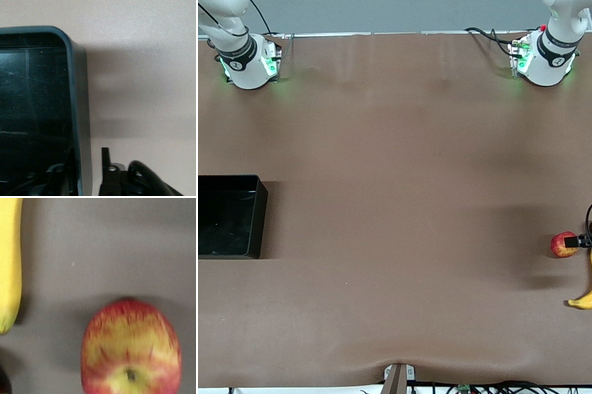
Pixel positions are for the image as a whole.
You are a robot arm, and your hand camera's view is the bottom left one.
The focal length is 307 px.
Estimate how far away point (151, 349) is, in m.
0.181
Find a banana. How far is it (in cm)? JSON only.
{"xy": [5, 206], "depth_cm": 17.7}
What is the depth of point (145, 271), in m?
0.230
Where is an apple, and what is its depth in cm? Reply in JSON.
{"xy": [131, 357], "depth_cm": 18.1}
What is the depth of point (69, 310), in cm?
23.9
